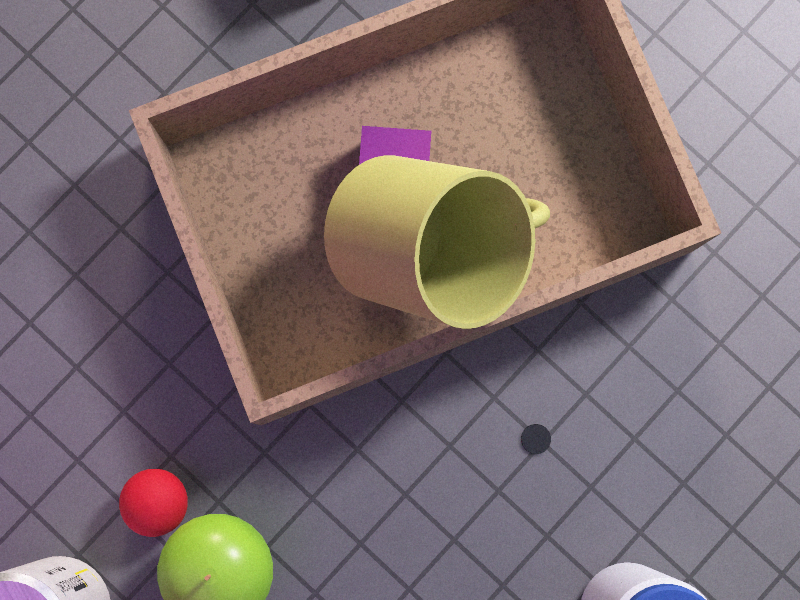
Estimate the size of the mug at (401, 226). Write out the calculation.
Real size ~ 12.1 cm
Edge pixels: (330, 204), (530, 267)
Apparent size = sqrt((530 - 330)**2 + (267 - 204)**2) = 210 px
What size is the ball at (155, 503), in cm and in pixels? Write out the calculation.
Real size ~ 4.1 cm
Edge pixels: (119, 503), (187, 503)
Apparent size = 187 - 119 = 68 px
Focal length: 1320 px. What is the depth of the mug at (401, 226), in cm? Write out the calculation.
Depth = focal length * real size / apparent size = 1320 * 12.1 / 210 = 76.1 cm
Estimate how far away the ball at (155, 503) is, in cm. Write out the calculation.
Depth = focal length * real size / apparent size = 1320 * 4.1 / 68 = 79.6 cm
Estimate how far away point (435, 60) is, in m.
0.87
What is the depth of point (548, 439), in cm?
84.0
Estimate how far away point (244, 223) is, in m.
0.85
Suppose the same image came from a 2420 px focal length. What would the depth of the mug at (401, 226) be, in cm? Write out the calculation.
Depth = focal length * real size / apparent size = 2420 * 12.1 / 210 = 139.4 cm
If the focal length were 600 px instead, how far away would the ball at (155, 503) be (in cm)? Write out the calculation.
Depth = focal length * real size / apparent size = 600 * 4.1 / 68 = 36.2 cm
